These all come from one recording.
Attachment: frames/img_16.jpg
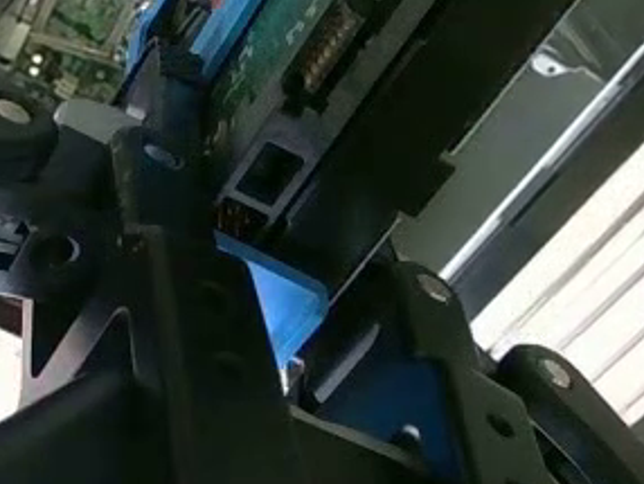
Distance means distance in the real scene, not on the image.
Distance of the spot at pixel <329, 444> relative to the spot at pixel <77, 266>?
0.039 m

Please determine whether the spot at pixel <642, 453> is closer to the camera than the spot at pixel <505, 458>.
no

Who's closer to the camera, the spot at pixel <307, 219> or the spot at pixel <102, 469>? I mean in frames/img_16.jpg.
the spot at pixel <102, 469>

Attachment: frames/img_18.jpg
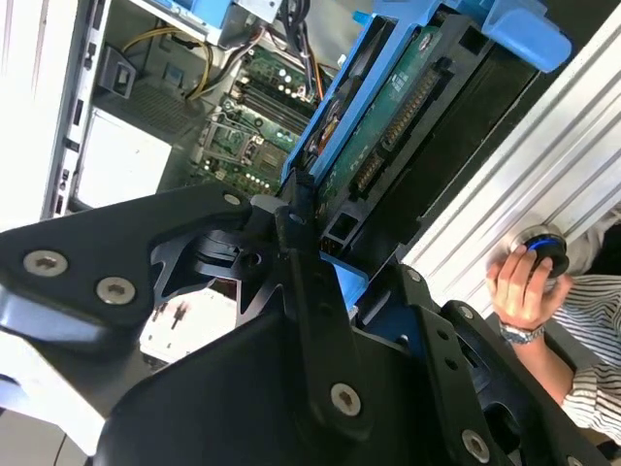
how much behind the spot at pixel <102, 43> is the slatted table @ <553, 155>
0.183 m

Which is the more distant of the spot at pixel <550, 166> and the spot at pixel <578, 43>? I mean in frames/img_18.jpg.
the spot at pixel <550, 166>

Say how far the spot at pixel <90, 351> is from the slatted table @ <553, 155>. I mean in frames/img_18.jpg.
0.581 m

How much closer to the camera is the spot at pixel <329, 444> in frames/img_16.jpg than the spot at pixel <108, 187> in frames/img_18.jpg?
0.309 m

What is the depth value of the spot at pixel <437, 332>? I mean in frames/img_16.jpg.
0.123 m

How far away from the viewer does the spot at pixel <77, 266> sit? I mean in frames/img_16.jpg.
0.111 m

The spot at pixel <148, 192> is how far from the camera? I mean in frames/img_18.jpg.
0.404 m

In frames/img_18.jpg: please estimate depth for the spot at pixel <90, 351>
0.066 m

